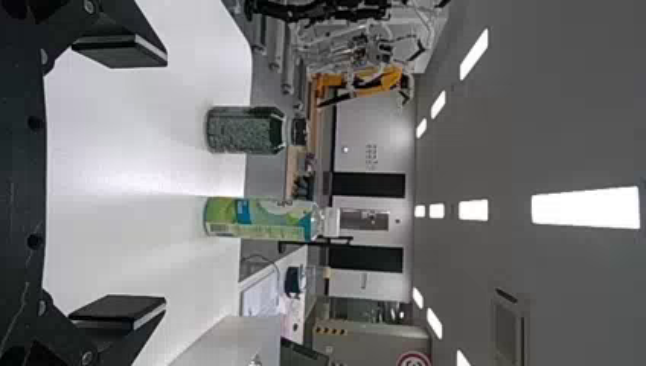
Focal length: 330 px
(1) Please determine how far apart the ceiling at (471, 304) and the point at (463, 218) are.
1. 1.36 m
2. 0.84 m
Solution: 1
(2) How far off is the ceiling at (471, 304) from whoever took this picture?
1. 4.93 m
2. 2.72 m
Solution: 1
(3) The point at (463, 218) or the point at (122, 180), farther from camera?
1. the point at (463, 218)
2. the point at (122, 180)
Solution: 1
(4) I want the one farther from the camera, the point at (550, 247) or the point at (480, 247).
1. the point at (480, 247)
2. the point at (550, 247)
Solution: 1
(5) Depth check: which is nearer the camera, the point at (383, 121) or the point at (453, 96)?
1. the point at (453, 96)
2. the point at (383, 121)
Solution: 1
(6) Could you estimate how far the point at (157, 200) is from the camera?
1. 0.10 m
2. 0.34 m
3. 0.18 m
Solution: 2
